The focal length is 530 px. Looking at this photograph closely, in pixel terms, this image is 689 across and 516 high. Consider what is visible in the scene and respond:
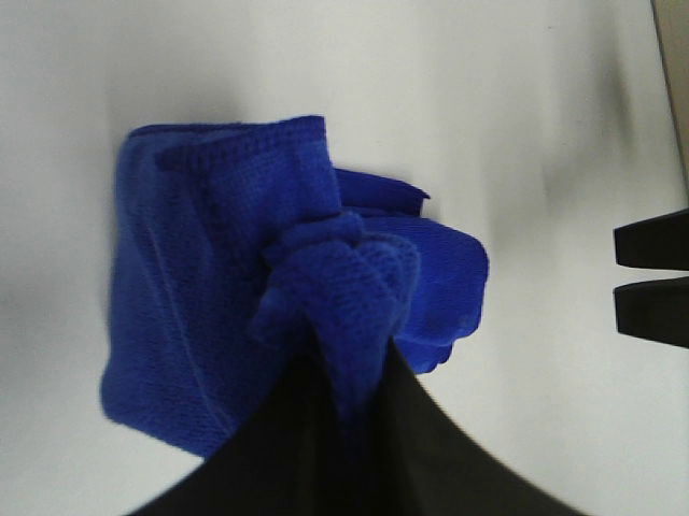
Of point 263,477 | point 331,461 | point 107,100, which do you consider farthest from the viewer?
point 107,100

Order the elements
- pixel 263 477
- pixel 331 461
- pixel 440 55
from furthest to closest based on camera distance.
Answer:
1. pixel 440 55
2. pixel 331 461
3. pixel 263 477

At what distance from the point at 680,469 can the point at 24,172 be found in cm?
52.3

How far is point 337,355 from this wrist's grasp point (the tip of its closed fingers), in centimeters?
2.4

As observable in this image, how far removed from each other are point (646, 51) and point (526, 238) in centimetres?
18.9

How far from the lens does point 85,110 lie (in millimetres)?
230

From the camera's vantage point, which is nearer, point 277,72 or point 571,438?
point 277,72

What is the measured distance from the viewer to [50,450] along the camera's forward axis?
0.223 metres

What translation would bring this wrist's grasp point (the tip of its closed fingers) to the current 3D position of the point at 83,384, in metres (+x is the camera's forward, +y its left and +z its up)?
(0.109, 0.111, -0.032)

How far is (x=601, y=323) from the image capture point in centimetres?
39.4

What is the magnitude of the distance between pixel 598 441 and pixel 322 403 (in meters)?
0.379

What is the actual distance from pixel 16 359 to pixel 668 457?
47.6 cm

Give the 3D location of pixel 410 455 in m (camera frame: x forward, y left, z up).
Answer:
(0.073, -0.009, -0.030)

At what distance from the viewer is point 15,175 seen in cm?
21.8

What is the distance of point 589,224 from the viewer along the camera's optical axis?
0.385 meters

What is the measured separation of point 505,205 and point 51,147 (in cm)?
25.9

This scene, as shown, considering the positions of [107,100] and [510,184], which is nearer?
[107,100]

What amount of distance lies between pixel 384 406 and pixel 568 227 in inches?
12.87

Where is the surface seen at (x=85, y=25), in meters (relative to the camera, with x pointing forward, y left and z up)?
(0.229, 0.110, 0.090)

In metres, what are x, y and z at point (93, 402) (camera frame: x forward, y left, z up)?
(0.231, 0.107, -0.073)

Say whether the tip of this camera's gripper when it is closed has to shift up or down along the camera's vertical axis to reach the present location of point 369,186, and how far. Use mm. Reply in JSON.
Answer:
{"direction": "up", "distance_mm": 57}

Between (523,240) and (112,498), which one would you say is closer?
(112,498)

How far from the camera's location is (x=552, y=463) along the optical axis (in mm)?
374

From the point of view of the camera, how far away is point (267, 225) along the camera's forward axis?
125mm

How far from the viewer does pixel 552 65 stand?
36.4 centimetres

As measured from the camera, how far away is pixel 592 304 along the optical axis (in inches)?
15.30

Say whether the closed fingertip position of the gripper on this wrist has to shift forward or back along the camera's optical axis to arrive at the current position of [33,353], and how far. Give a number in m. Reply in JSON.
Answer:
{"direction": "forward", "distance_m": 0.100}
